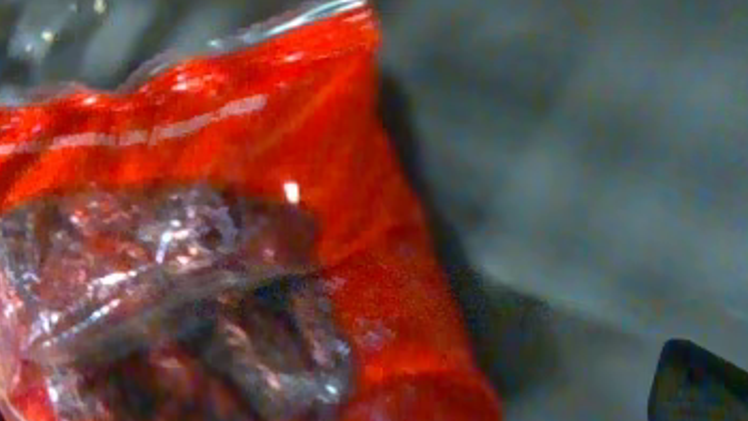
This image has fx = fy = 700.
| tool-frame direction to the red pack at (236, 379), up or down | down |
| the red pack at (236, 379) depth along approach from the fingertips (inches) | 1.1 |
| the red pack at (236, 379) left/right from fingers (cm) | 1.5 left |
